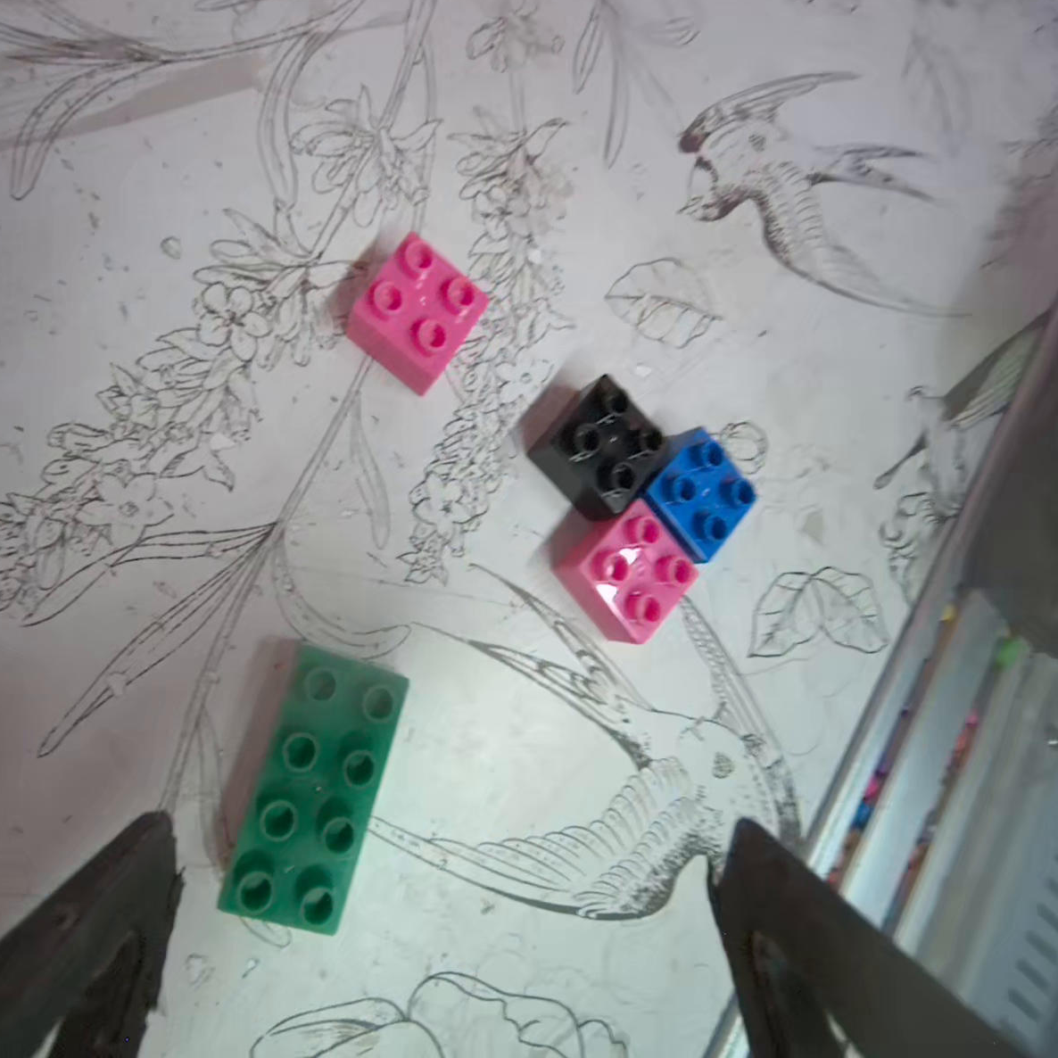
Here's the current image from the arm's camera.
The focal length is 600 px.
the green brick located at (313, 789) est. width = 3.2 cm
